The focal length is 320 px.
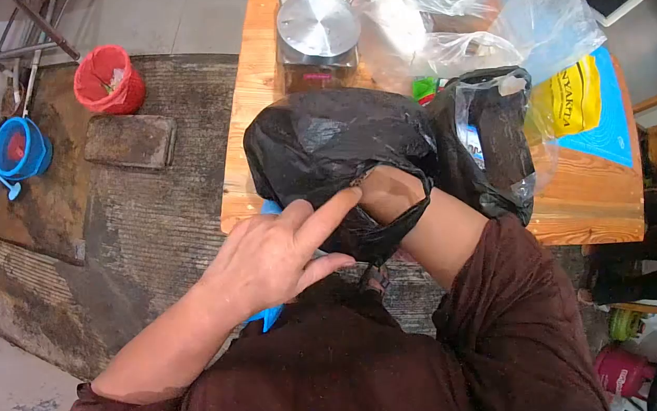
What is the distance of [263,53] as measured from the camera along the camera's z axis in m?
0.500

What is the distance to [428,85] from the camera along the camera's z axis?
0.487 m

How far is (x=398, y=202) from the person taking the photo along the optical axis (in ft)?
0.934

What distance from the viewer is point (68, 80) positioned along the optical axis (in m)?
1.056

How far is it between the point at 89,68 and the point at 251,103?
0.932 m

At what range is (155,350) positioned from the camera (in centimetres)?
25.1

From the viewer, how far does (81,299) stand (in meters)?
1.000

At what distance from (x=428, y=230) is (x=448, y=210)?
0.091ft

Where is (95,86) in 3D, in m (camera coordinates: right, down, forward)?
(-0.876, -0.455, 0.927)

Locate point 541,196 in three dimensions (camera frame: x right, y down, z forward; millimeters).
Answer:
(444, -13, 558)

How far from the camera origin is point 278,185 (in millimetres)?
337

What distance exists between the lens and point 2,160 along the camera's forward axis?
2.673 feet

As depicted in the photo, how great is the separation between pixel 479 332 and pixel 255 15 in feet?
1.908

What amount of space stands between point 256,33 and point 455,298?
0.507 meters

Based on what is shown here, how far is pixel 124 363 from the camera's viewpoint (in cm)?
24.5

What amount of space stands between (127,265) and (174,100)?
686 mm

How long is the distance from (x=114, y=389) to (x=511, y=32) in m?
0.712

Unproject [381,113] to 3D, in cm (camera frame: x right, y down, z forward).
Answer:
(5.6, -9.4, 32.1)
